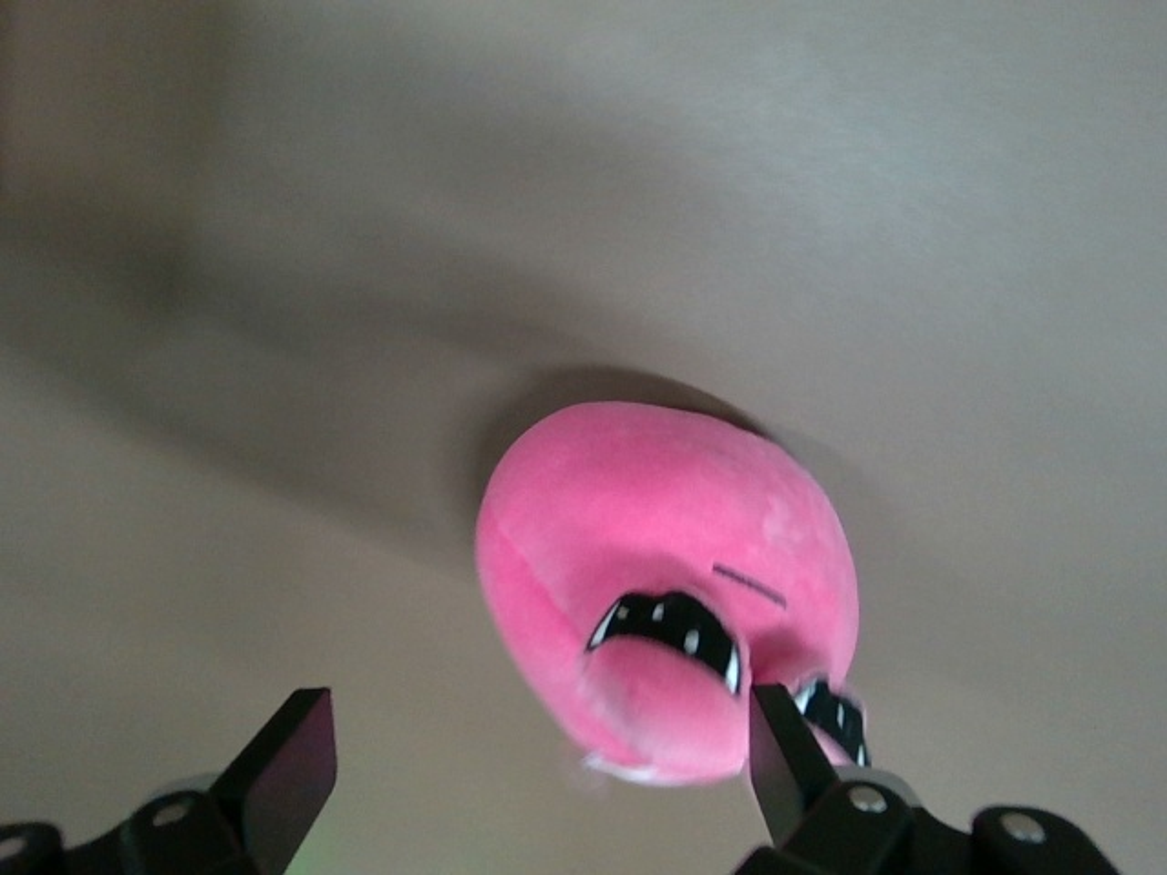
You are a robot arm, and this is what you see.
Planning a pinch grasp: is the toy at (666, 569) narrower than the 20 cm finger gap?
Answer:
yes
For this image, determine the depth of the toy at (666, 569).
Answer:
24.6 cm
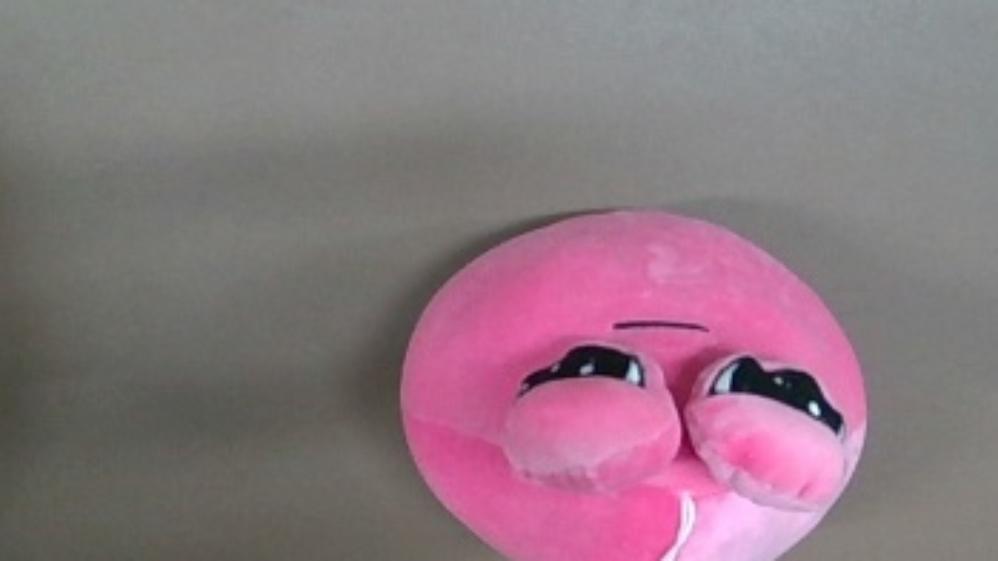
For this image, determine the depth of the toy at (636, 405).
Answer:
33.0 cm
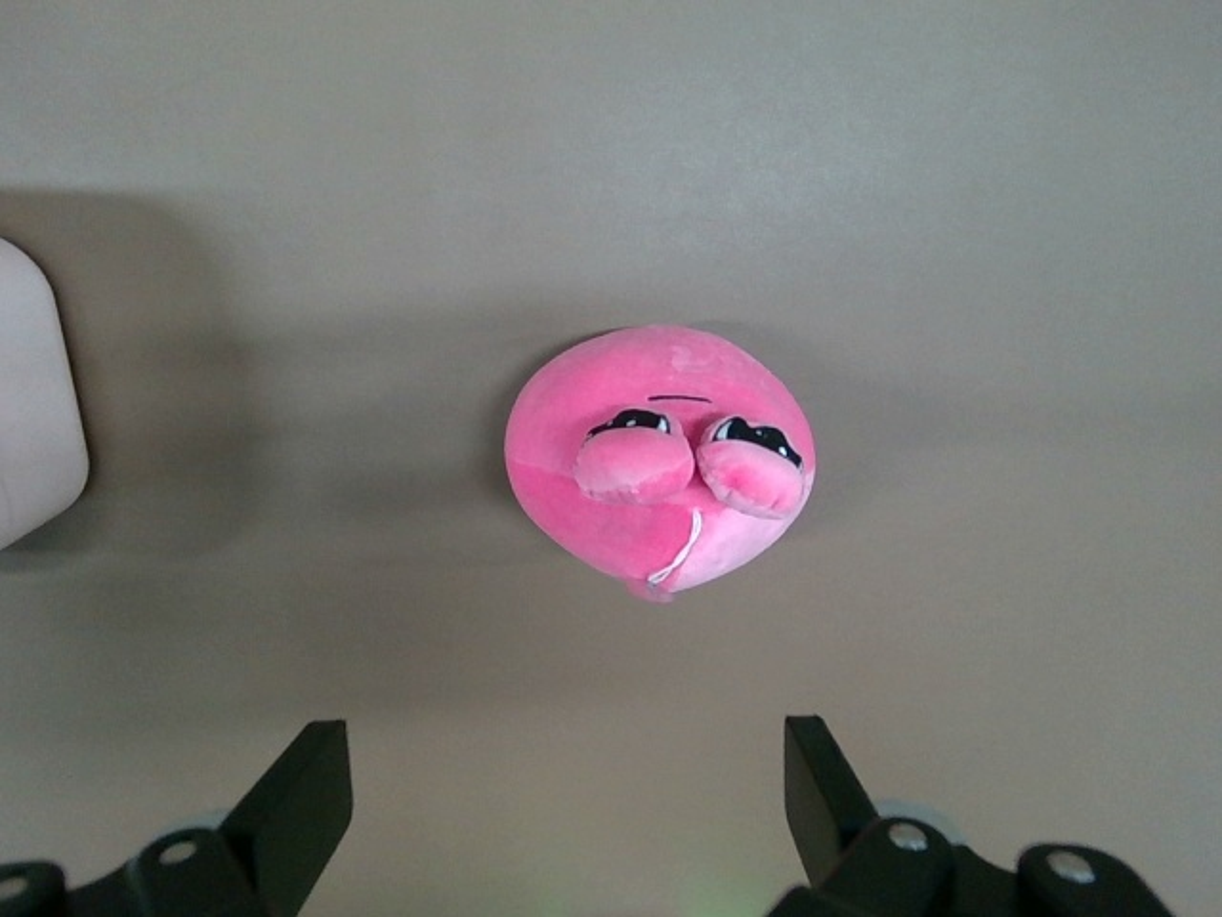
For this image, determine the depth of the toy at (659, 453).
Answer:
32.7 cm
